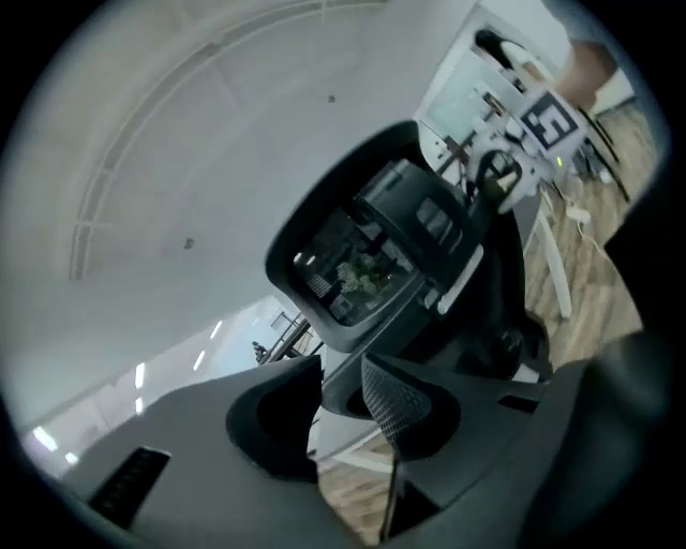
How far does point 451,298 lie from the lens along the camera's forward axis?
15.2 centimetres

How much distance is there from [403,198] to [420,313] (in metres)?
0.122

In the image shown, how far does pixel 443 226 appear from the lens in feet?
0.423

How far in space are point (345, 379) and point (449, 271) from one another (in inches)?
6.93

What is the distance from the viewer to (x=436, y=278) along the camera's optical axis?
0.458 ft

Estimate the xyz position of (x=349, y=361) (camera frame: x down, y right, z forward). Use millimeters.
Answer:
(106, 8, 181)

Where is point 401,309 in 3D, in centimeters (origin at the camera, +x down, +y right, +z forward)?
(3.9, 6.5, 17.3)

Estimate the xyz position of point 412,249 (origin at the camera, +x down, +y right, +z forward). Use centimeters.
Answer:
(-2.2, 6.0, 13.4)

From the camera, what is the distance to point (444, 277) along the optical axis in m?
0.140

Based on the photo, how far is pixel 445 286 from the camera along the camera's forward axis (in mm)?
143

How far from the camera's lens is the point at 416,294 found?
166 millimetres

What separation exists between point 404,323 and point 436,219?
11.5 cm

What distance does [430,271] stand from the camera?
138 mm

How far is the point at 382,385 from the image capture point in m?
0.086

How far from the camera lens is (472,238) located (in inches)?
5.35

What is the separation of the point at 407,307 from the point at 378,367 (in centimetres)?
9.5
